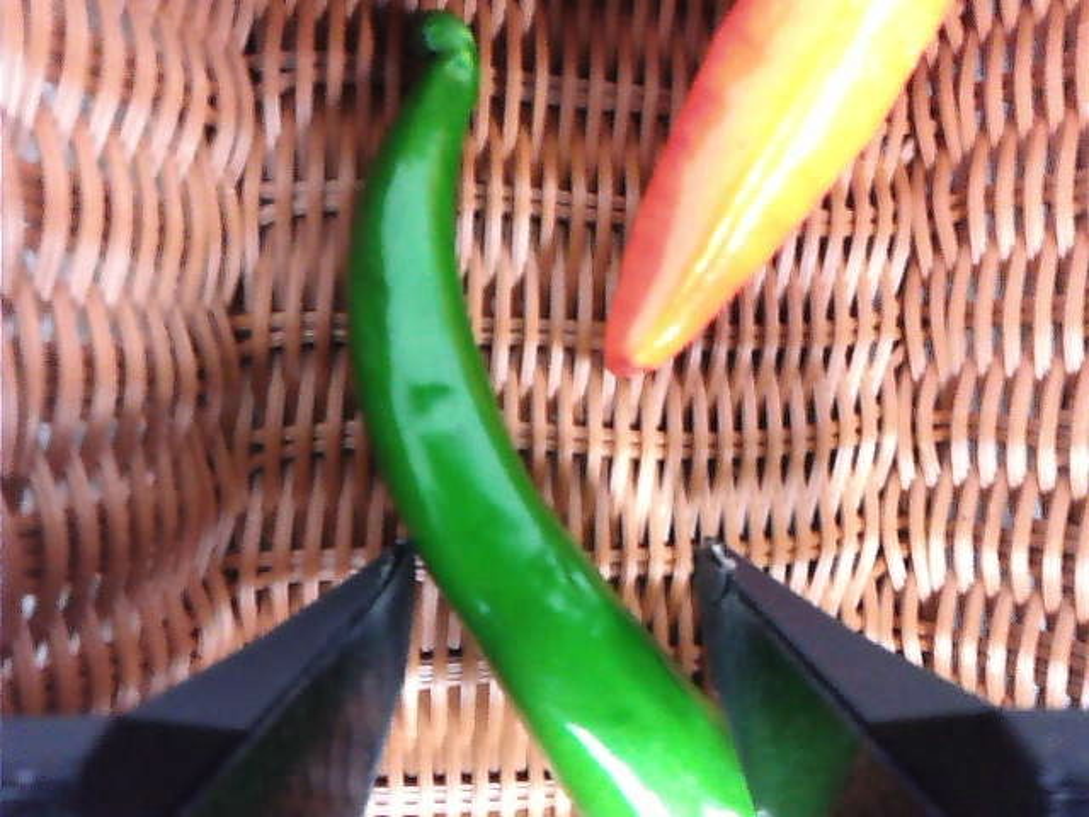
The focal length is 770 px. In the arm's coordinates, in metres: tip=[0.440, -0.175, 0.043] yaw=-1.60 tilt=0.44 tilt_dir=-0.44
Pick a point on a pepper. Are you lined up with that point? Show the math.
Pepper: at (468, 494)
Spot straight below the gripper: (541, 553)
Gap right in the image ≈ -0.015 m
Gap up in the image ≈ 0.014 m
Image right, in the arm's axes = (cos(yaw), sin(yaw)) = (cos(-1.60), sin(-1.60)) = (-0.029, -1.000)
Image up, in the arm's axes = (-sin(yaw), cos(yaw)) = (1.000, -0.029)
Move = gap right × image right + gap up × image up = -0.015 × (-0.029, -1.000) + 0.014 × (1.000, -0.029) = (0.014, 0.015) m
Target = tip + move = (0.440, -0.175) + (0.014, 0.015) = (0.454, -0.160) m
Distance to move = √(0.014² + 0.015²) = 0.021 m
Lined up (within 0.02 m)? 0.021 ≥ 0.02, so no
